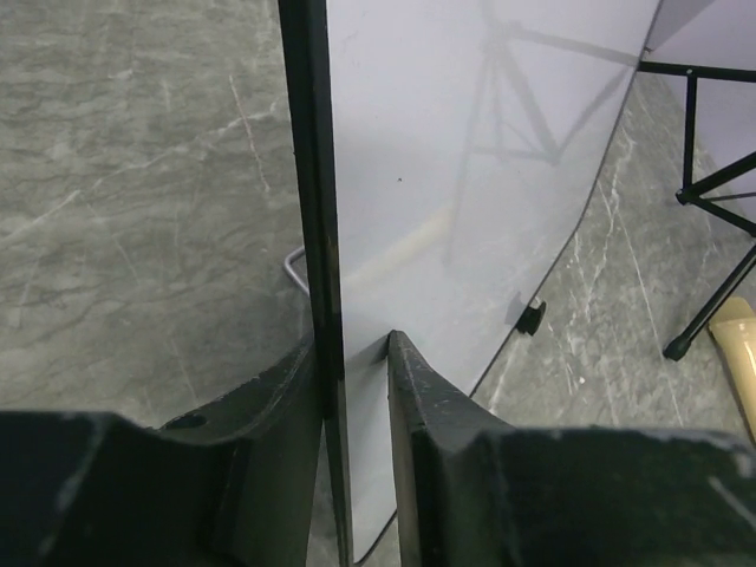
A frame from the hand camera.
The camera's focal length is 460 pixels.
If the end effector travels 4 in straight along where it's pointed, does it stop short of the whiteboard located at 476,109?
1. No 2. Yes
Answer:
1. No
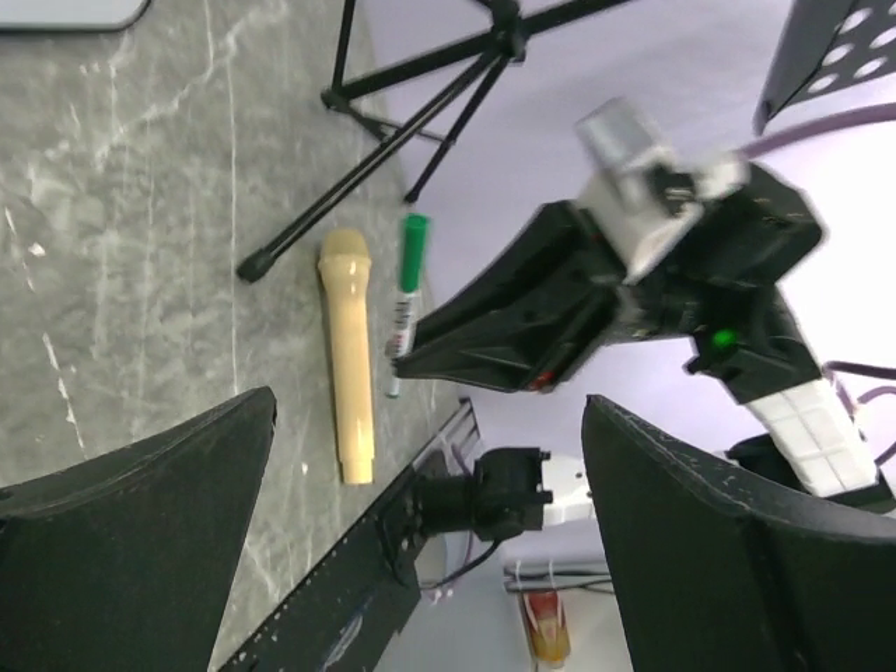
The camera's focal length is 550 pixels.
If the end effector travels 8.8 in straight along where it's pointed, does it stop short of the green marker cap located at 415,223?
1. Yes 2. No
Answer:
2. No
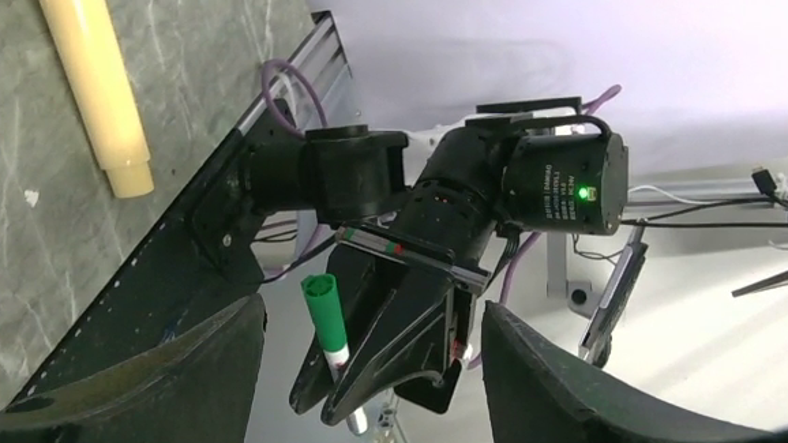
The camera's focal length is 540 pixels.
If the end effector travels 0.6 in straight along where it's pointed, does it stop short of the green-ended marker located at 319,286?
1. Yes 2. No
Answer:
1. Yes
